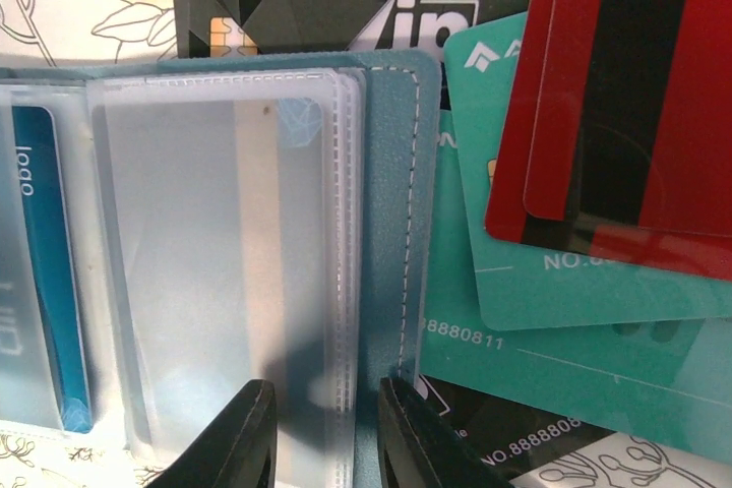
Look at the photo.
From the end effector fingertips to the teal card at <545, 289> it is 49 mm.
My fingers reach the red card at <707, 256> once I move 60 mm right, 41 mm up and 8 mm back.
